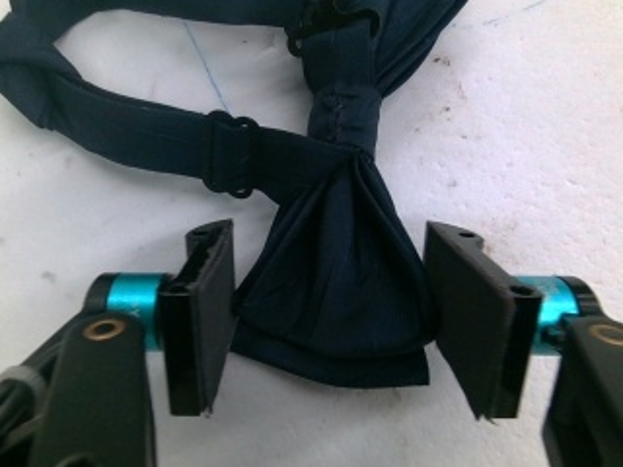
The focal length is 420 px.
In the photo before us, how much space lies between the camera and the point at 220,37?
0.119 metres

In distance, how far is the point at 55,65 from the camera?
100mm

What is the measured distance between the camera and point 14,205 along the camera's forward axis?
109mm

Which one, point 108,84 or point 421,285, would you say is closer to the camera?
point 421,285

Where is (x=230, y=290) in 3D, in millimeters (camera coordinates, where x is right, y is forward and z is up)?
(-17, 90, -12)

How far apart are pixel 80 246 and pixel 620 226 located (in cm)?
14.6

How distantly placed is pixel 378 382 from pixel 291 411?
24mm

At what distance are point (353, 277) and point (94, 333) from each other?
5.2 cm

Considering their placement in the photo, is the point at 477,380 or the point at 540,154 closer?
the point at 477,380

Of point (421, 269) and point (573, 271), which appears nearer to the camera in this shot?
point (421, 269)

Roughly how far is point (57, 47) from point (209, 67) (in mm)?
44

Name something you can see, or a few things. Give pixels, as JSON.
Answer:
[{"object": "dark navy fabric bow tie", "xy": [333, 283]}]

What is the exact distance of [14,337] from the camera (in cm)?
10.4

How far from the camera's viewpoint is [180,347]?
0.068m

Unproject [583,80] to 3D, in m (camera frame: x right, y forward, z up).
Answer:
(0.078, 0.125, 0.044)

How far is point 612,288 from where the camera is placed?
0.382 ft

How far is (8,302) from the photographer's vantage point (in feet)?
0.346

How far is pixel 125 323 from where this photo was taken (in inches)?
2.46
